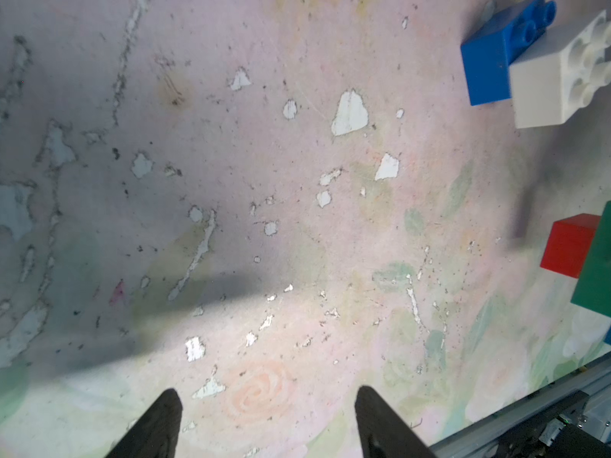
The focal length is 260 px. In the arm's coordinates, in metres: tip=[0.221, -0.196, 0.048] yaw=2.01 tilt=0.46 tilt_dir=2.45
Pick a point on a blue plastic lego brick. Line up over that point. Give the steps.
Blue plastic lego brick: pixel (516, 26)
Spot straight below the gripper: (238, 336)
Error right in the picture ~ 0.131 m
Error up in the picture ~ 0.133 m
Picture right, in the arm's axes = (cos(yaw), sin(yaw)) = (cos(2.01), sin(2.01)) = (-0.425, 0.905)
Picture up, in the arm's axes = (-sin(yaw), cos(yaw)) = (-0.905, -0.425)
Move = error right * picture right + error up * picture up = 0.131 * (-0.425, 0.905) + 0.133 * (-0.905, -0.425) = (-0.176, 0.062) m
New position = tip + move = (0.221, -0.196) + (-0.176, 0.062) = (0.045, -0.134) m
Distance to move = sqrt((-0.176)**2 + 0.062**2) = 0.187 m
Lined up to begin with (within 0.02 m)? 0.187 >= 0.02, so no
